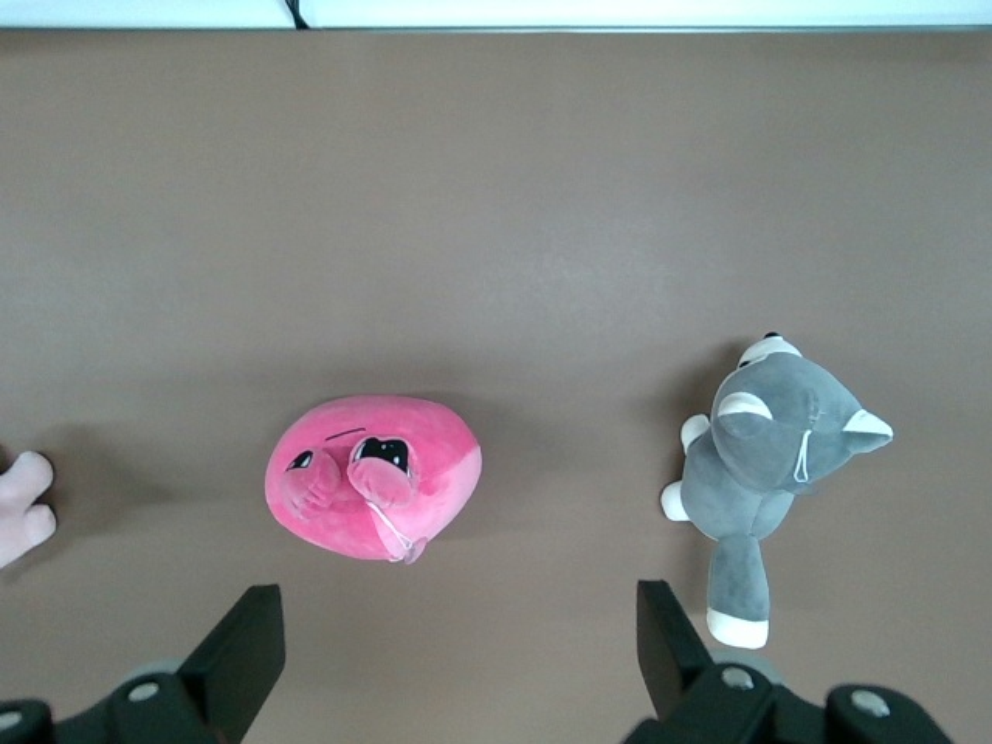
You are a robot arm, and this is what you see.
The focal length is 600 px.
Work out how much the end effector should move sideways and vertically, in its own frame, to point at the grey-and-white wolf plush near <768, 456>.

227mm to the right and 41mm down

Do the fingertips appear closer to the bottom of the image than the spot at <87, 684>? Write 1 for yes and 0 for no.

0

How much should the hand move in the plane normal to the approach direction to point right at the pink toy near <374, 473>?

77mm to the left and 42mm down

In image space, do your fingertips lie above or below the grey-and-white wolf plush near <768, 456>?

below

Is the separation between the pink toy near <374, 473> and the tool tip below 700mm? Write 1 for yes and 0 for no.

1

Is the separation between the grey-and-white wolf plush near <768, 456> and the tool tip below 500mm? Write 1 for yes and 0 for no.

1

